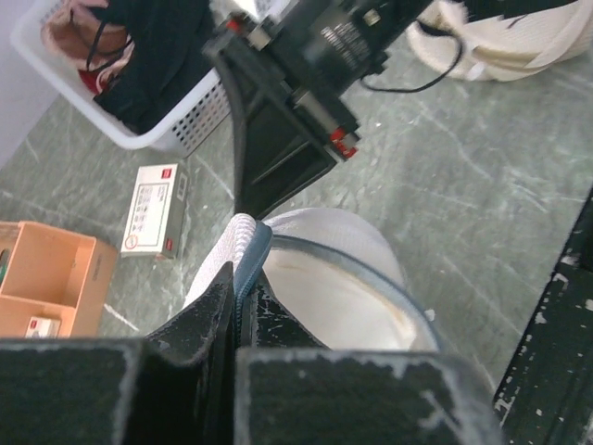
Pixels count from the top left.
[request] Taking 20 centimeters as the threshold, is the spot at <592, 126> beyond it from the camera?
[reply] yes
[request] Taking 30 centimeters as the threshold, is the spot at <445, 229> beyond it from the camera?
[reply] yes
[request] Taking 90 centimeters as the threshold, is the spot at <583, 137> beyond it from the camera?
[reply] no
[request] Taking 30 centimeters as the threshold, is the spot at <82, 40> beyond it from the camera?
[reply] yes
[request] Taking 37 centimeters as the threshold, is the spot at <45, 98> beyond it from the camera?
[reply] yes
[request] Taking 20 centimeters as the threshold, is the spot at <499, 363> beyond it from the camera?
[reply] yes
